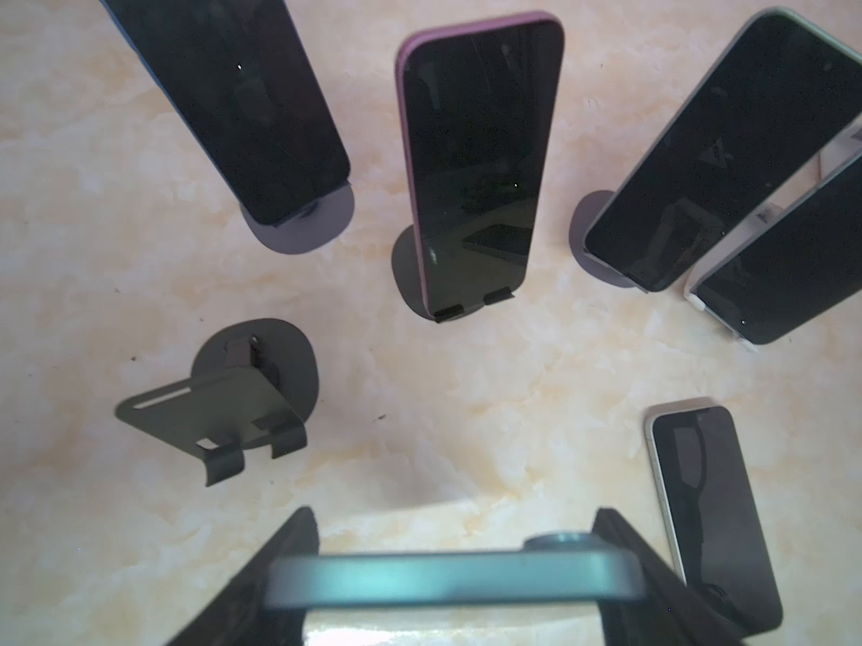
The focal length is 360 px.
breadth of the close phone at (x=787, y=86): 2.7 inches
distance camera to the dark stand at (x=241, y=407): 7.3 inches
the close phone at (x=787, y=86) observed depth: 7.2 inches
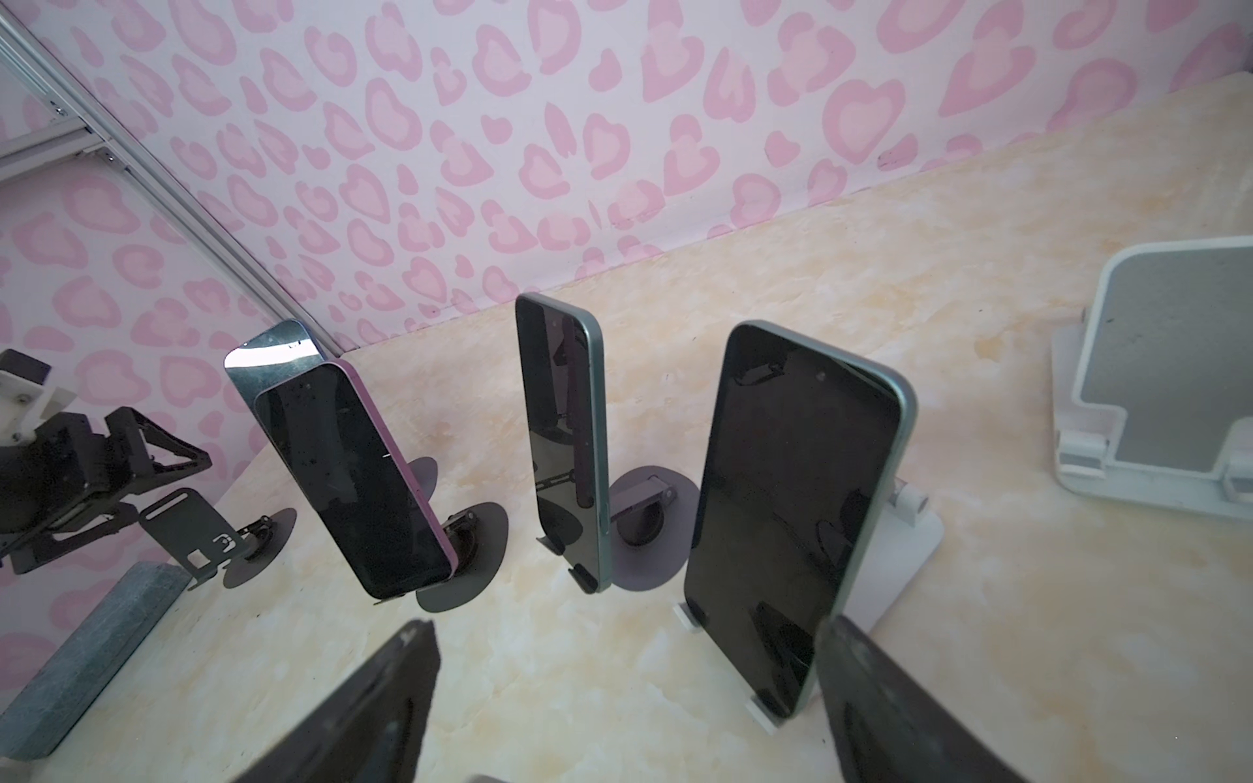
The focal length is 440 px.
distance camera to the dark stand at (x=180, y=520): 16.2 inches
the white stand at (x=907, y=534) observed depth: 8.7 inches
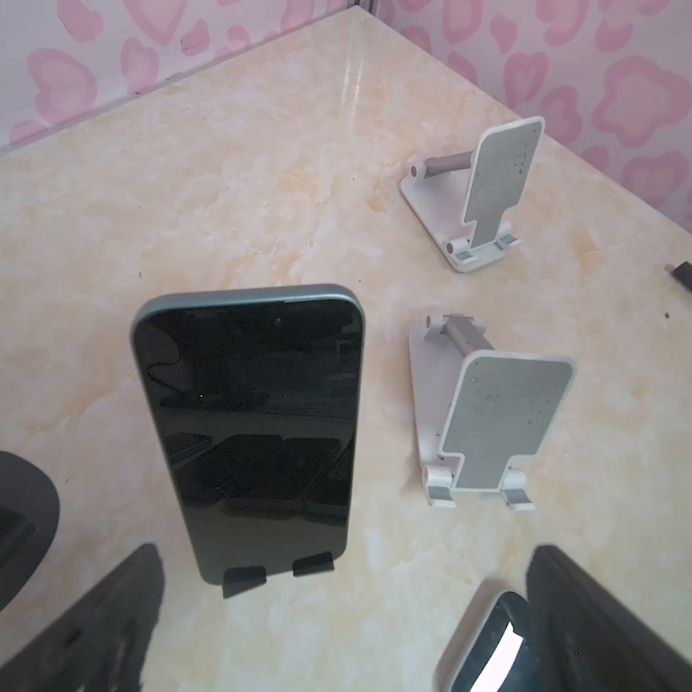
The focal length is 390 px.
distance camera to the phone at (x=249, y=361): 4.9 inches
